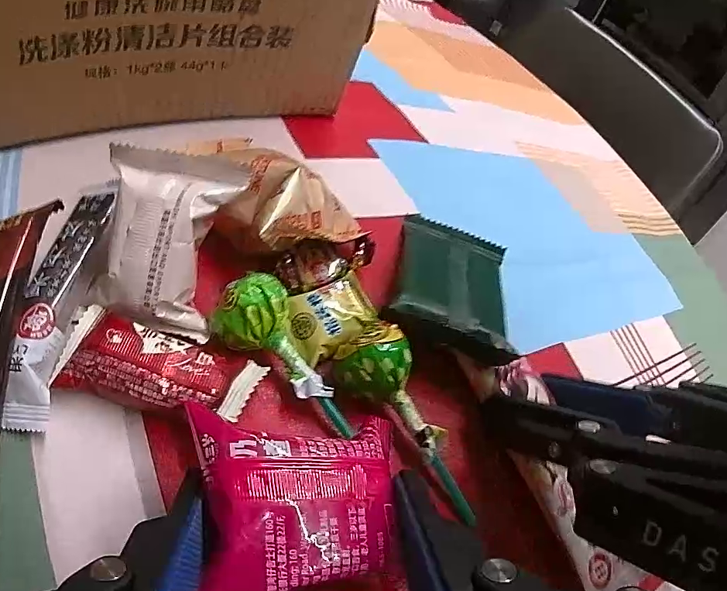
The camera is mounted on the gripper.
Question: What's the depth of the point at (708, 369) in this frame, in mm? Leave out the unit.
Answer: 278

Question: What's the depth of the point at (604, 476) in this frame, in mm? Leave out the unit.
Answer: 91

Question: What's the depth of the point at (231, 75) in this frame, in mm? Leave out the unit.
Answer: 220

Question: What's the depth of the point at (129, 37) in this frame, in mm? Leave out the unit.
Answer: 174

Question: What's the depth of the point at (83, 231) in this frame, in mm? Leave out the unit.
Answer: 145

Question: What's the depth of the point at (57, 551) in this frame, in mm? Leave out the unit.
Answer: 95

